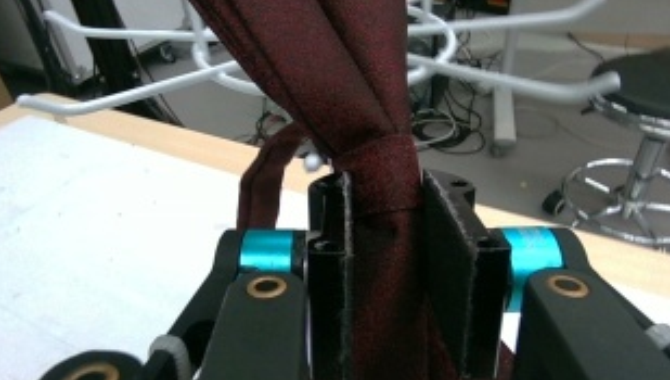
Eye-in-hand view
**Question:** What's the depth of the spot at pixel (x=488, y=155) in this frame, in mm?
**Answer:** 1643

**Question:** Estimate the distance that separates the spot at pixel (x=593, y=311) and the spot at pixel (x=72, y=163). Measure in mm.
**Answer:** 538

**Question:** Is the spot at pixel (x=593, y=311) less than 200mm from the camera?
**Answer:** yes

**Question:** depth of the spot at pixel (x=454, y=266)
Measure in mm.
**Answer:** 84

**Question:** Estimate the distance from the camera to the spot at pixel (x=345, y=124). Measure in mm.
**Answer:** 100

